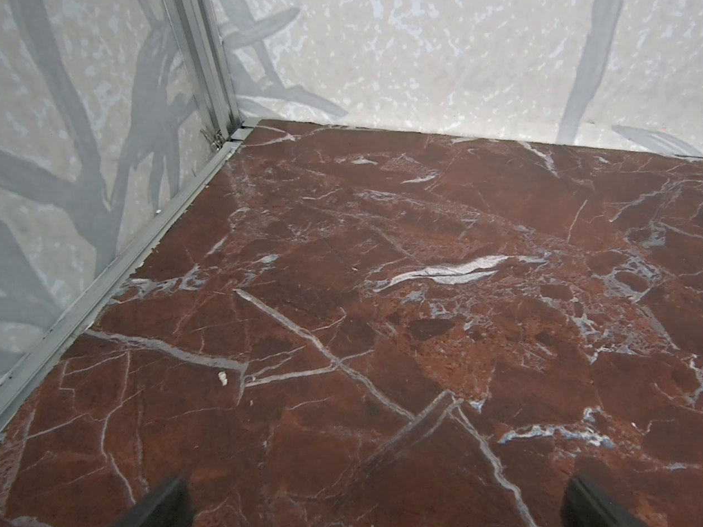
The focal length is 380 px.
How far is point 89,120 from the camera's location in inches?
12.94

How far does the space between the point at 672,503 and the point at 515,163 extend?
27.1 centimetres

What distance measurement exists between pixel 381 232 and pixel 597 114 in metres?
0.28

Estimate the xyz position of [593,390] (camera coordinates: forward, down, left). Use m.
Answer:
(0.191, 0.064, -0.131)

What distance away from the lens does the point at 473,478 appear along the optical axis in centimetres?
16.6

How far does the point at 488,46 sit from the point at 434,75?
0.186 feet

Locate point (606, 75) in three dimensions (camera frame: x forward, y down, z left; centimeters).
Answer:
(35.8, -17.1, -24.9)

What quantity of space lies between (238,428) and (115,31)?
13.10 inches

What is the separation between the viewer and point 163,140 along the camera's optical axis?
1.338 ft

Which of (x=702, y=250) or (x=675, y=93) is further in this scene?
(x=675, y=93)

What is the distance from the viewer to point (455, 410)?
0.19m

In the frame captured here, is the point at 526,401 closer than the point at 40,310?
Yes

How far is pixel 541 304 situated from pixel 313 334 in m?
0.15

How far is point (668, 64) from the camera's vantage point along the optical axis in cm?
33.9

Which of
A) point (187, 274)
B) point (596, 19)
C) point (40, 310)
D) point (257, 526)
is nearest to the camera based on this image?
point (257, 526)

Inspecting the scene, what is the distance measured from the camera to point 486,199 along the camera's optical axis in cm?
31.3

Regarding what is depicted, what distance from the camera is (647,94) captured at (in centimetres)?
35.8

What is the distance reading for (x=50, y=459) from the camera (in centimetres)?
18.7

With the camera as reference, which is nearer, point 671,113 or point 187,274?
point 187,274

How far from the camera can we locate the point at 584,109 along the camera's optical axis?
38.1 cm

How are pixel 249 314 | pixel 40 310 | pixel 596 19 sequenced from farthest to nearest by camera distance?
1. pixel 596 19
2. pixel 40 310
3. pixel 249 314

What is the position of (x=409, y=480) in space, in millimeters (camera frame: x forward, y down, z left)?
(168, 94, -27)

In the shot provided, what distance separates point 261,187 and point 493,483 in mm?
276
